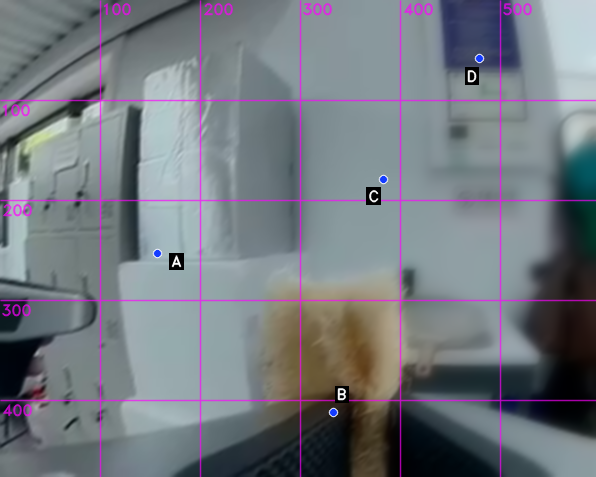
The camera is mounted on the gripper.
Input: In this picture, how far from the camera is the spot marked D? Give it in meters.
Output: 0.969
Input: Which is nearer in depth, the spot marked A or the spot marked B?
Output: spot marked B
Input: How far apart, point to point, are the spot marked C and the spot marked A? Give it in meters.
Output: 0.864
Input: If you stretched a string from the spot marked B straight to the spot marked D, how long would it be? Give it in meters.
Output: 1.347
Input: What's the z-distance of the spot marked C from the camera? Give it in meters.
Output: 1.165
